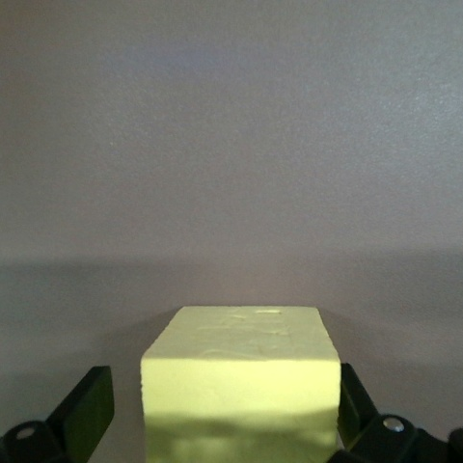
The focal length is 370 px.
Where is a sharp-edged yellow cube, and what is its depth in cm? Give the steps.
Position in the image: (242, 380)
Opposite edges: (142, 384), (340, 384)
Apparent size = 340 − 142 = 198 px
Actual size ≈ 6.2 cm
Depth = focal length × actual size / apparent size = 370 × 6.2 / 198 = 11.6 cm
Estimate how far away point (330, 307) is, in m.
0.174
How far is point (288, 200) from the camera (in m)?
0.170
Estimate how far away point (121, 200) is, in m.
0.174
